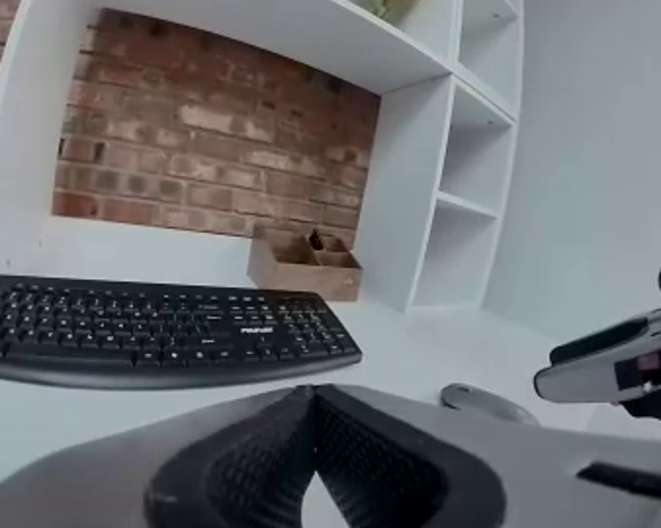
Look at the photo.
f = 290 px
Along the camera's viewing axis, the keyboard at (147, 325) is 27 cm out.
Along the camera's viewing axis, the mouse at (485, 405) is 27 cm out.
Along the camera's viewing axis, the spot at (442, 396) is 30 cm out.
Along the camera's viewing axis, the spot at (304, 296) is 42 cm out.
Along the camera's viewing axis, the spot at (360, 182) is 83 cm out.
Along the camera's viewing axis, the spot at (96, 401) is 19 cm out.
